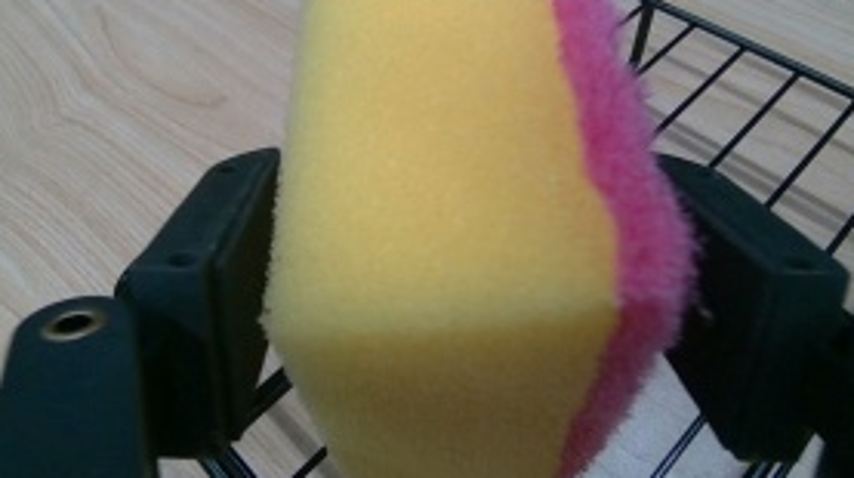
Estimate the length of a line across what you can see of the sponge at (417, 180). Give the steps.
Physical span ≈ 2.4 cm
Edges: (282, 180), (661, 180)
Span in the image = 661 - 282 = 379 px
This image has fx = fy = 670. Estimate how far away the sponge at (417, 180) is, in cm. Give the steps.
Depth = focal length * physical span / span in the image = 670 * 2.4 / 379 = 4.2 cm
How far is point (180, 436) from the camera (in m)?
0.076
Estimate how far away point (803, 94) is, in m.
0.241
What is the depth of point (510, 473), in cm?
6.4
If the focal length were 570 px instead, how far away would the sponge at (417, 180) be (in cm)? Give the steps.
Depth = focal length * physical span / span in the image = 570 * 2.4 / 379 = 3.6 cm
